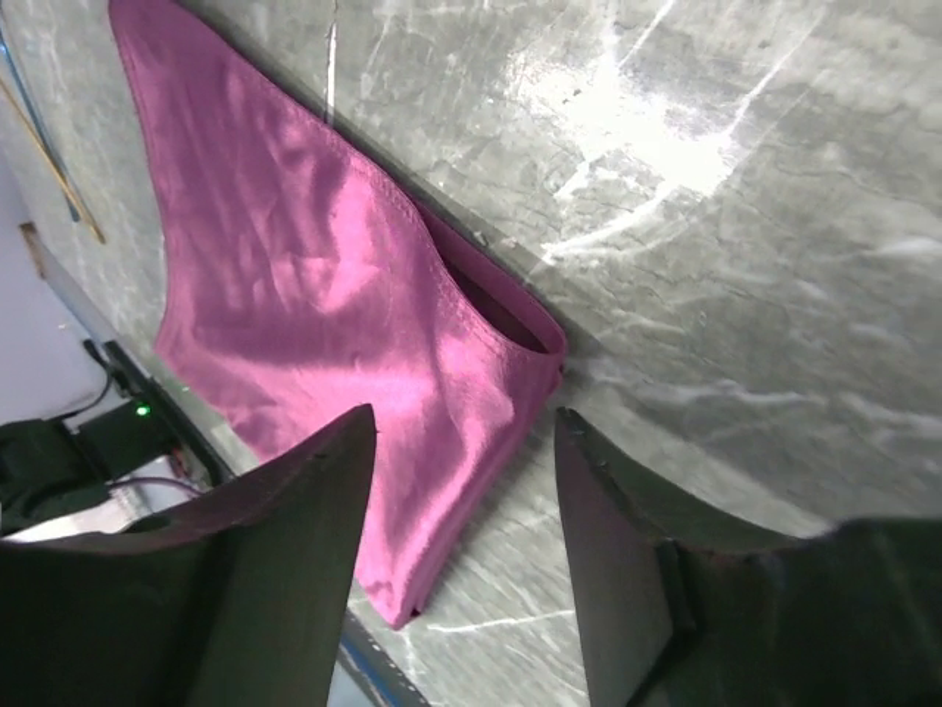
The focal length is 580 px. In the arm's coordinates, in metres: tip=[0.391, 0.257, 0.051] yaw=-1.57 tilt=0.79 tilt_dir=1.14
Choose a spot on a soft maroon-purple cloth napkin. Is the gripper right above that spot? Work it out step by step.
Soft maroon-purple cloth napkin: pixel (321, 295)
Where the gripper would land: (513, 386)
Gap right in the image ≈ -0.112 m
Gap up in the image ≈ -0.015 m, ignoring height (the point only appears above the landing spot because of the viewpoint)
Image right, in the arm's axes = (cos(yaw), sin(yaw)) = (cos(-1.57), sin(-1.57)) = (0.001, -1.000)
Image up, in the arm's axes = (-sin(yaw), cos(yaw)) = (1.000, 0.001)
Move = gap right × image right + gap up × image up = -0.112 × (0.001, -1.000) + (-0.015) × (1.000, 0.001) = (-0.015, 0.112) m
Goal = tip + move = (0.391, 0.257) + (-0.015, 0.112) = (0.376, 0.369) m
Length of the move = √((-0.015)² + 0.112²) = 0.113 m
Lined up (within 0.02 m)? 0.113 ≥ 0.02, so no
